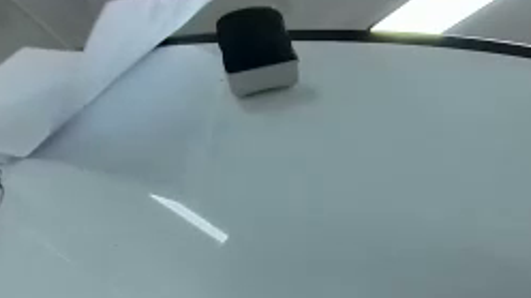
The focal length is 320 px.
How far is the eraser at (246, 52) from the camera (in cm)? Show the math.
Real size ≈ 5.3 cm
Endpoints: (221, 58), (292, 42)
Size in pixels = √((292 - 221)² + (58 - 42)²) = 73 px
Depth = focal length · real size / size in pixels = 320 · 5.3 / 73 = 23.2 cm
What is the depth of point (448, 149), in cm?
16.5
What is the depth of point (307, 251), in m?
0.138
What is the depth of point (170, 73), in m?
0.294
